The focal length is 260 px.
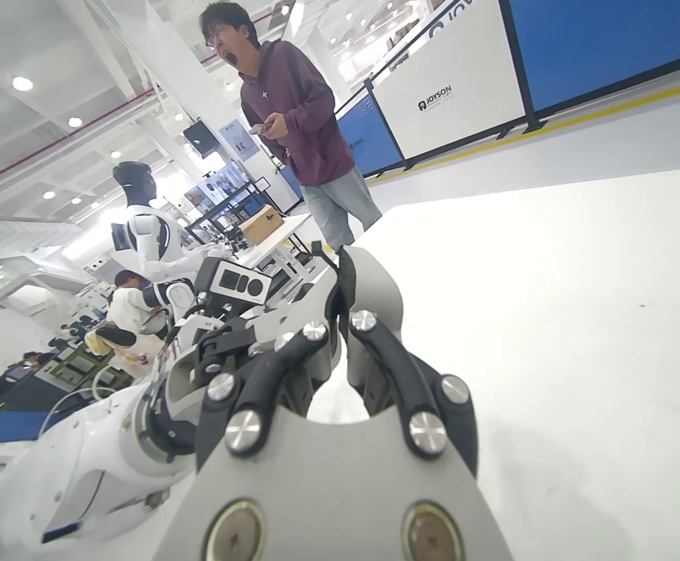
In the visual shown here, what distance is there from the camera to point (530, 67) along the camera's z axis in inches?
66.07

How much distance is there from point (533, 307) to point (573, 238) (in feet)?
0.384

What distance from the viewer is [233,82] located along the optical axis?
187.57 inches

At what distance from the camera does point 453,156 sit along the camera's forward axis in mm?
2380

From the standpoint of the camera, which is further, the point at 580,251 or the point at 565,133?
the point at 565,133

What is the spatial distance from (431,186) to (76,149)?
632.4cm

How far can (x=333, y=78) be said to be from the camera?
4705mm

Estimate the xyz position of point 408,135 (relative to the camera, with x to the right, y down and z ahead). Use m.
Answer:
(0.733, -1.504, 2.713)

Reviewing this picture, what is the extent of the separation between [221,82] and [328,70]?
83.86 inches

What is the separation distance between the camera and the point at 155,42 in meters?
3.709

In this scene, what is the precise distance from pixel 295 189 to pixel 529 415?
558.8 cm

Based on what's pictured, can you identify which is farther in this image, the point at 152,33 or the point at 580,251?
the point at 152,33

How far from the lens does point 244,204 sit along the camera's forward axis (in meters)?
3.780

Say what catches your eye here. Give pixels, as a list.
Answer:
- zip tie [321,251]

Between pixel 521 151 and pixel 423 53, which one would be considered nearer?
pixel 521 151

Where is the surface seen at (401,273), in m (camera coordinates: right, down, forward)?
(0.110, 0.011, 0.456)

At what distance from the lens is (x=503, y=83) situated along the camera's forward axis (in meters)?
1.844

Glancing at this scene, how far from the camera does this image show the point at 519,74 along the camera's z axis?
174.3 centimetres
